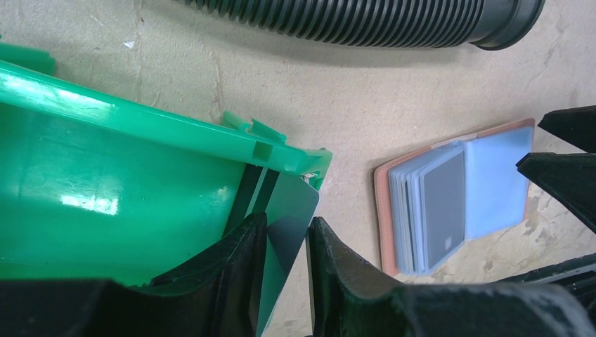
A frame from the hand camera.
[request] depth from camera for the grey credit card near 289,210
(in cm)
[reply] 13.4 centimetres
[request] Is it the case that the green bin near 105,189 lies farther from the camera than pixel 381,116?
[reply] No
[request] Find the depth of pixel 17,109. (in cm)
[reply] 13.6 centimetres
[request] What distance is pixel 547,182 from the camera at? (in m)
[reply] 0.179 metres
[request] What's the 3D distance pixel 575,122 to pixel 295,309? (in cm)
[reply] 24.9 centimetres
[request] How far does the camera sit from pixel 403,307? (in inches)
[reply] 1.2 inches
